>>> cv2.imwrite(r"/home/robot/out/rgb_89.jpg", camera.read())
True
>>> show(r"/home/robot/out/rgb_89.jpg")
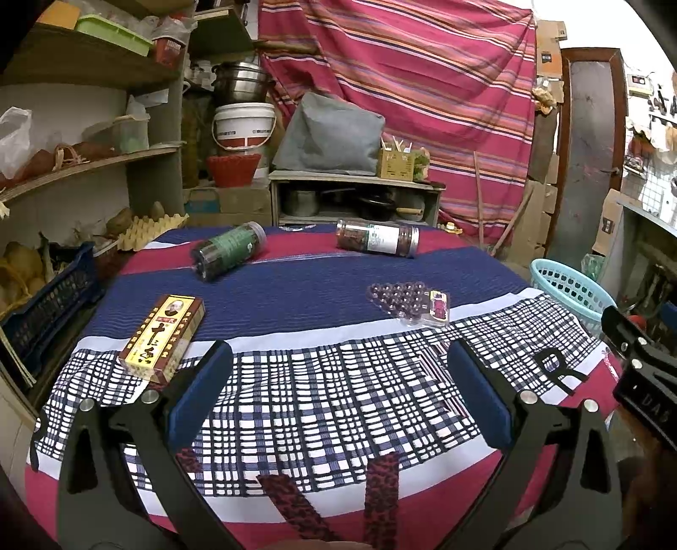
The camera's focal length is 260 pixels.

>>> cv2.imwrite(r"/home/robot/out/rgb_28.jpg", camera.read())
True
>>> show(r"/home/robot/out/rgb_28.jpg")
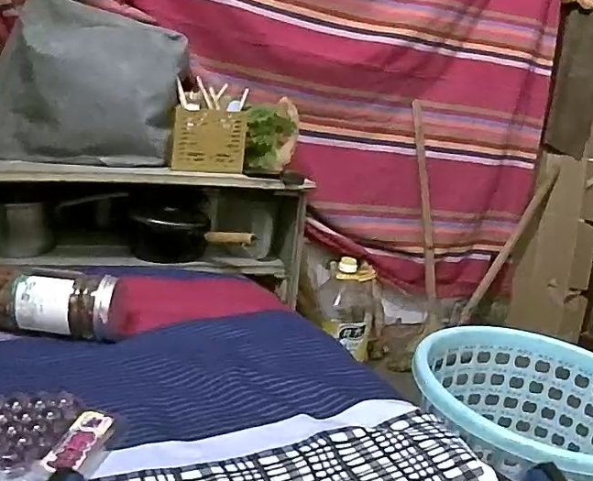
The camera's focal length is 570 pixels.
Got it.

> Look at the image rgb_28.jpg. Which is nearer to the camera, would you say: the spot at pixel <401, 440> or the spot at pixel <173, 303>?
The spot at pixel <401, 440>.
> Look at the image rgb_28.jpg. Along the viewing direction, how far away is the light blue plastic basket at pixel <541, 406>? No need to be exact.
55 centimetres.
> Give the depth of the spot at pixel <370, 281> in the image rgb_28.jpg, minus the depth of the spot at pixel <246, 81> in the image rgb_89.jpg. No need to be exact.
59 centimetres.
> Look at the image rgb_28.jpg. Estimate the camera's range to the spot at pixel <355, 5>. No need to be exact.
153 centimetres.
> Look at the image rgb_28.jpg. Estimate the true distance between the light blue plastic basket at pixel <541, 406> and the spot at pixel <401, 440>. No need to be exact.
29 centimetres.
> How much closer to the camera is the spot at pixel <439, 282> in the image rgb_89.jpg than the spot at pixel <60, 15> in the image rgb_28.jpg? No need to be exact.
69 centimetres.
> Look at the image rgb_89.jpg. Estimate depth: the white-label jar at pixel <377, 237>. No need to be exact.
46 centimetres.
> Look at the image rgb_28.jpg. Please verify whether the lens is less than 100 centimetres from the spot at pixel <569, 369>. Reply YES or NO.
YES.
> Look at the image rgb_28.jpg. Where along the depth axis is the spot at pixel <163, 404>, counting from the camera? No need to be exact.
38 centimetres.
